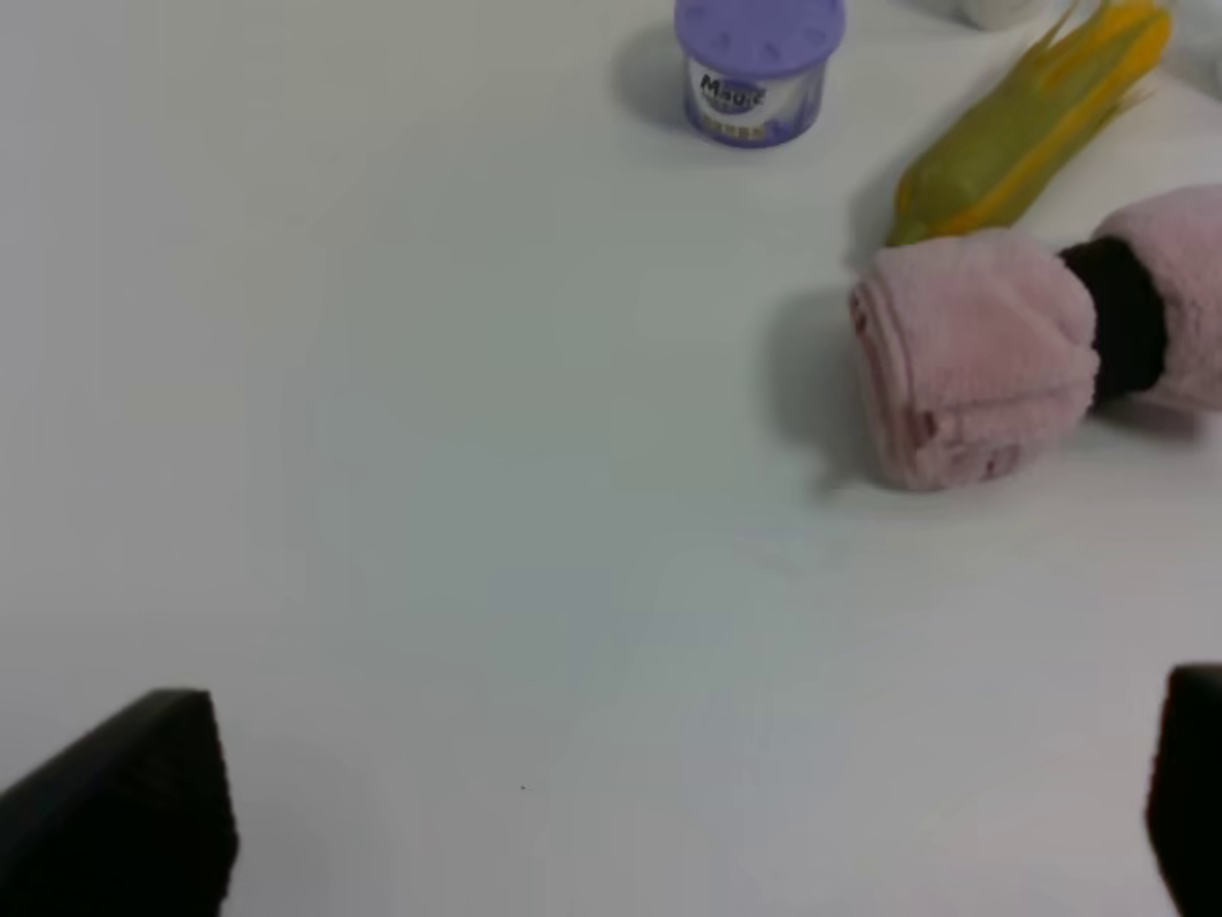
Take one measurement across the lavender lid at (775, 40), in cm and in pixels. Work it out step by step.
True size ≈ 7.0 cm
Edges: (678, 40), (841, 40)
Size in the image = 841 − 678 = 163 px
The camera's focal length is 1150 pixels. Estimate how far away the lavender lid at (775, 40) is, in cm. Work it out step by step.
Distance from the camera = focal length × true size / size in the image = 1150 × 7.0 / 163 = 49.4 cm
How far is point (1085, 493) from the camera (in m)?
0.46
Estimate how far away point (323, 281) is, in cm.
52.3
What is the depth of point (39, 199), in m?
0.56
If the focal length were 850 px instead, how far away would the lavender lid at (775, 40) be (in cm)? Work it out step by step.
Distance from the camera = focal length × true size / size in the image = 850 × 7.0 / 163 = 36.5 cm
